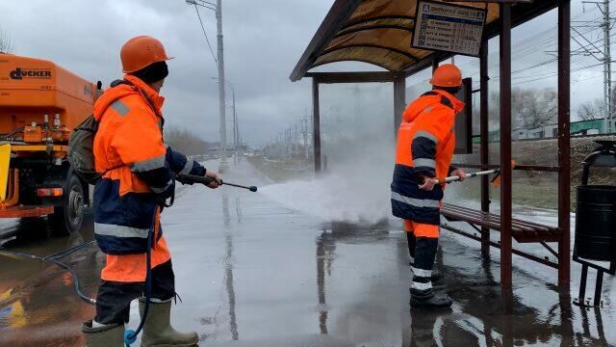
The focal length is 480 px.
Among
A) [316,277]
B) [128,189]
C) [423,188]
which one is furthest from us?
[316,277]

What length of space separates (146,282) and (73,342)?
117 centimetres

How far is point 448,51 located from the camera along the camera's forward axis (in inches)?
204

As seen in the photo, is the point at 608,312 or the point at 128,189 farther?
the point at 608,312

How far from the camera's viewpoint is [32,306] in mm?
4324

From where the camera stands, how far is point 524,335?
345 centimetres

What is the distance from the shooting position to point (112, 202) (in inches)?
105

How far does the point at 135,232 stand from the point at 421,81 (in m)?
6.39

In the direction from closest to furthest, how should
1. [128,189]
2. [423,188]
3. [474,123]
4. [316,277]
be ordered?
[128,189] < [423,188] < [316,277] < [474,123]

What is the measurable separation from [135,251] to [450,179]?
2579mm

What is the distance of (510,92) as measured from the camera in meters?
4.37

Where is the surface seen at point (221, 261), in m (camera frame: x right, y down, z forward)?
(-1.03, 1.05, 5.78)

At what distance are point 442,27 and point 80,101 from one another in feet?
21.8

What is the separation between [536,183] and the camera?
18.7 metres

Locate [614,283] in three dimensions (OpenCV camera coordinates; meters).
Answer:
(2.90, 1.04, 4.57)

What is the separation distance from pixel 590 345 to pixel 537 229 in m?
1.35

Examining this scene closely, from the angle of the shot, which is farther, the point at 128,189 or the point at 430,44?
the point at 430,44

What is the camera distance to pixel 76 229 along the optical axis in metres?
8.13

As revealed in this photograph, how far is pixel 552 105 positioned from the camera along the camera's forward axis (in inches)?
257

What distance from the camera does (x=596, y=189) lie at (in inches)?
150

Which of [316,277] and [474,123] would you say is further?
[474,123]

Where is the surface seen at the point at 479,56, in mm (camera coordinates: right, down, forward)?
(1988, -1353, 5582)

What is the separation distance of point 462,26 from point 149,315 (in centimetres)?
420
